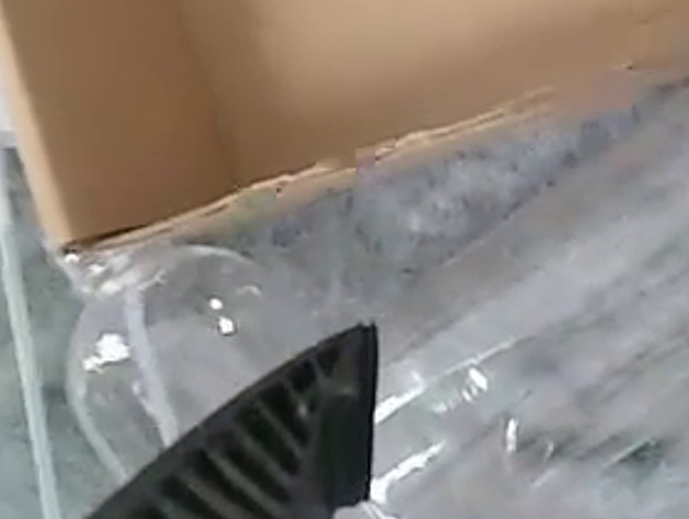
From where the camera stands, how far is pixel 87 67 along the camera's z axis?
0.20 m

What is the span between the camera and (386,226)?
0.714ft

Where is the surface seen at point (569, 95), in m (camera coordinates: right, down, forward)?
(0.035, -0.025, 0.169)

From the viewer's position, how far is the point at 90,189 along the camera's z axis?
19.4 cm

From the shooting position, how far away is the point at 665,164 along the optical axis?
7.69 inches

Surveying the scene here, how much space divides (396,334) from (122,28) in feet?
0.26

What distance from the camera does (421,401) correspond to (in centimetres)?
21.8

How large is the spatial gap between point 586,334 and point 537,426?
0.066 feet

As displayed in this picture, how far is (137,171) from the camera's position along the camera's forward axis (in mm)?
207

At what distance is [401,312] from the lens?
21.8 centimetres

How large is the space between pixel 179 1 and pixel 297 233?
5.5cm

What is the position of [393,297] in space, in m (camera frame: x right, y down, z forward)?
(0.010, 0.007, 0.219)

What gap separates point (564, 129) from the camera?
20.2cm

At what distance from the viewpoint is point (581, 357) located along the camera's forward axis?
205mm

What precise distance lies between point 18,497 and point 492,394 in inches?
4.31

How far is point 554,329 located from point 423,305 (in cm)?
2.6

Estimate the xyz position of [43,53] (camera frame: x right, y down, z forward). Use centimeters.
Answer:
(-5.0, -3.5, 19.4)

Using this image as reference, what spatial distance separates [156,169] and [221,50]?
1.32 inches
